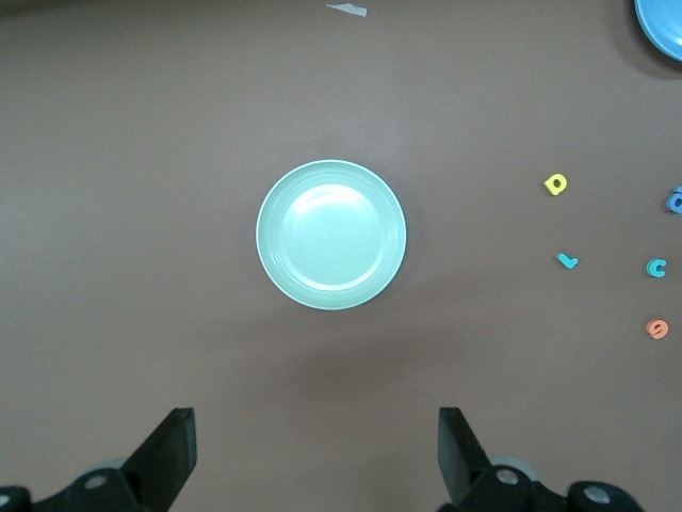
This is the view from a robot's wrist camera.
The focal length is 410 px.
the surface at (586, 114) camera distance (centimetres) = 54.9
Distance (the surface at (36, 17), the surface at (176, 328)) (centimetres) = 44.9
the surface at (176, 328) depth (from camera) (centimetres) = 58.4
